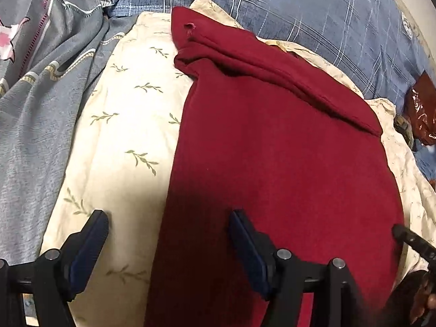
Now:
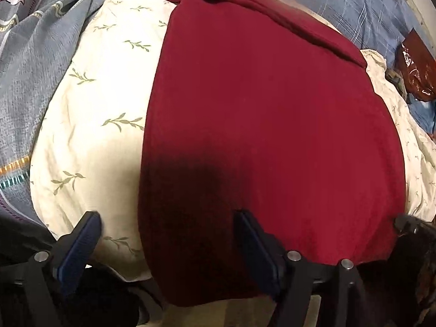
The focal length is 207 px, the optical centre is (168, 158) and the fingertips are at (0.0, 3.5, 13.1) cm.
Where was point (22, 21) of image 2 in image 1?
[11, 88]
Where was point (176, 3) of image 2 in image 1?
[192, 78]
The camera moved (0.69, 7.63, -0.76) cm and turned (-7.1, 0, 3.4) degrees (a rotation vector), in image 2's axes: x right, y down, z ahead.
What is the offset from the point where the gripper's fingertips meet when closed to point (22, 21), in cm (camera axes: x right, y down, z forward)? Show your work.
In image 1: (11, 88)
Lens distortion: too large to triangulate
Depth by eye ~ 14.4 cm
Right of the camera ~ -15.9 cm
Down from the camera ~ -15.0 cm
Offset = (right, down, depth) - fingertips = (-15.9, -15.0, 14.4) - (0.0, 3.5, 13.1) = (-15.9, -18.5, 1.3) cm
If I closed now, would that point be between the fingertips? no
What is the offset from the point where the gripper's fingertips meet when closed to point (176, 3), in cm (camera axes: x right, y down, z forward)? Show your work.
In image 1: (192, 78)
Lens distortion: too large to triangulate
Depth by eye ~ 19.7 cm
Right of the camera ~ 1.0 cm
Down from the camera ~ -18.7 cm
Offset = (right, down, depth) - fingertips = (1.0, -18.7, 19.7) - (0.0, 3.5, 13.1) = (1.0, -22.2, 6.6) cm
If I closed now, would that point be between the fingertips? no
